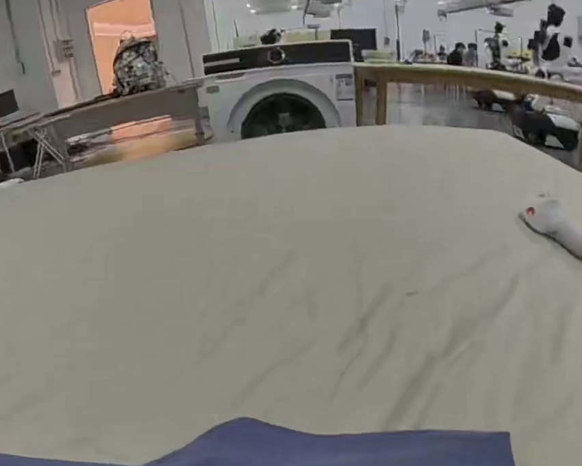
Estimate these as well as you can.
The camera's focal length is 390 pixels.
The depth at the spot at pixel (384, 191) is 60.6 centimetres.
The distance between the lens and the spot at pixel (570, 248) is 40.9 centimetres.
The range from the camera to the spot at pixel (127, 117) is 167.2 centimetres.
From the lens, the spot at pixel (20, 215) is about 74.4 centimetres away.
